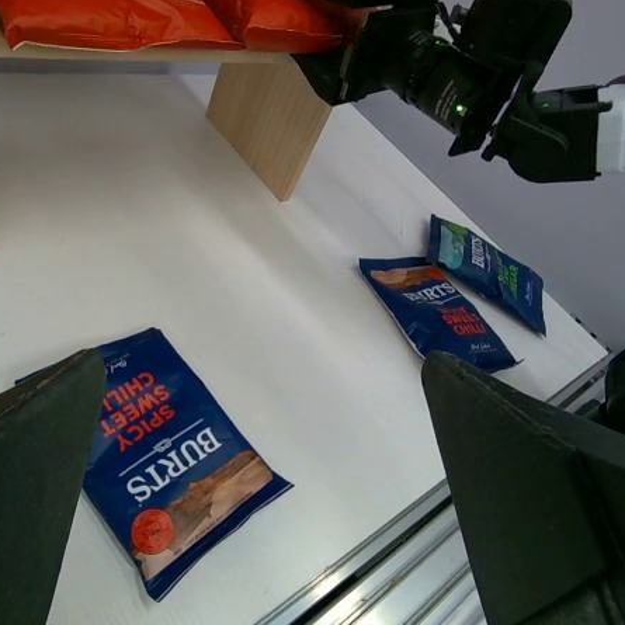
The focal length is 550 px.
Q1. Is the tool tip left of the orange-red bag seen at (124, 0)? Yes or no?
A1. No

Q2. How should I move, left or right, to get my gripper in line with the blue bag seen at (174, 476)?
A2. Left

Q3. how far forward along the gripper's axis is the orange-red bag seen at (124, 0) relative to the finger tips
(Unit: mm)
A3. Roughly 342 mm

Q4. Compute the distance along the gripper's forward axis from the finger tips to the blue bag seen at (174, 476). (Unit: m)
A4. Roughly 0.078 m

